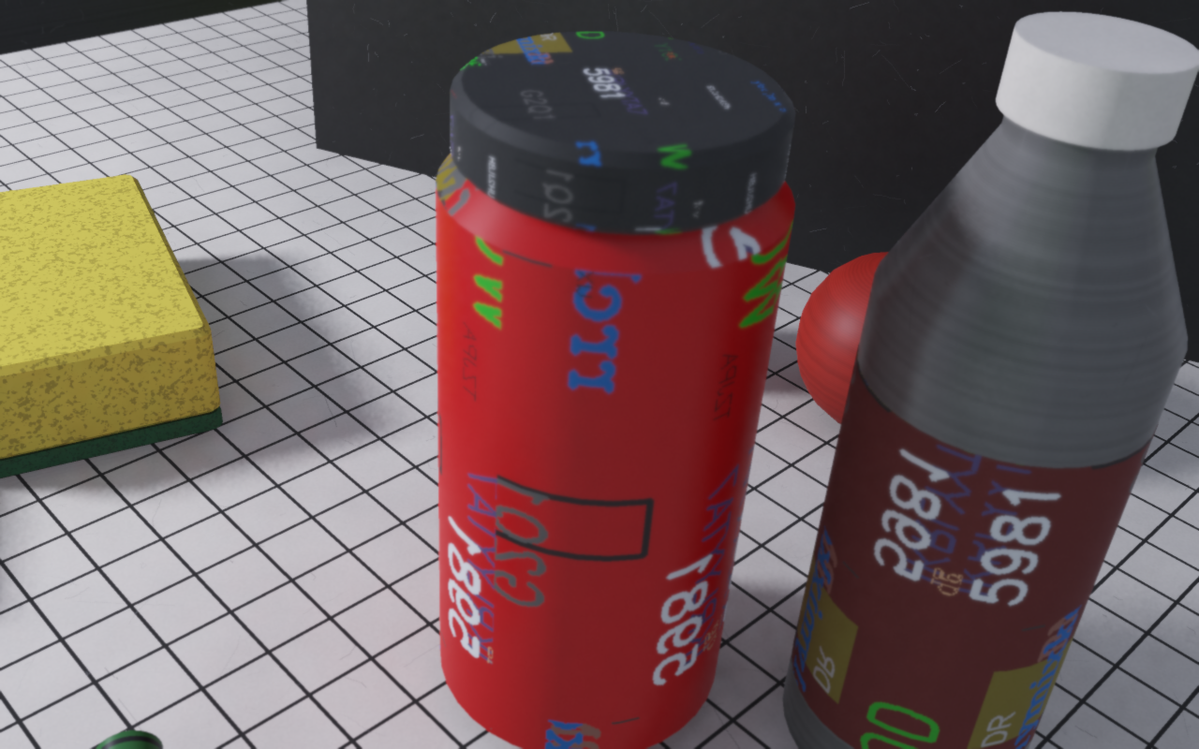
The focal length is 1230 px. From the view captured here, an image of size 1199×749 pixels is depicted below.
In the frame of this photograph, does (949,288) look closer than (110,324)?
Yes

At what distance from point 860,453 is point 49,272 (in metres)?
0.261

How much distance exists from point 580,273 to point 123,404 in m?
0.202

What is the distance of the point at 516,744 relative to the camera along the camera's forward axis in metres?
0.277

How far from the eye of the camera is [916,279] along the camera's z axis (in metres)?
0.224

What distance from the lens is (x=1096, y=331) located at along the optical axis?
0.686 feet

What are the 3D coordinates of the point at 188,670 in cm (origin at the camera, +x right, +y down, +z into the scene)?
(-9.9, 7.2, 29.7)

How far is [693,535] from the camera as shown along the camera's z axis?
24.7 centimetres

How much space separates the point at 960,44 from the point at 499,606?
0.893ft

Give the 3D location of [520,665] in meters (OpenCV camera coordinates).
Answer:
(-0.017, 0.062, 0.263)

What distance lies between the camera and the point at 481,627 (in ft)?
0.868

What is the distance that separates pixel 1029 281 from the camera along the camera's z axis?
0.209m

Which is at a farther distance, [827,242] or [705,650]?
[827,242]

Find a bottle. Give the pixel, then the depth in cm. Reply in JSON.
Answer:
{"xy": [999, 406], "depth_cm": 21.5}

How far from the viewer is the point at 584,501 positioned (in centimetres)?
23.4

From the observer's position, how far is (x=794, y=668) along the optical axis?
11.35 inches

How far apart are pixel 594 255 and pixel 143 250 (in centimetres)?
23.5

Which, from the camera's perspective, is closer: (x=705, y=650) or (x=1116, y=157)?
(x=1116, y=157)
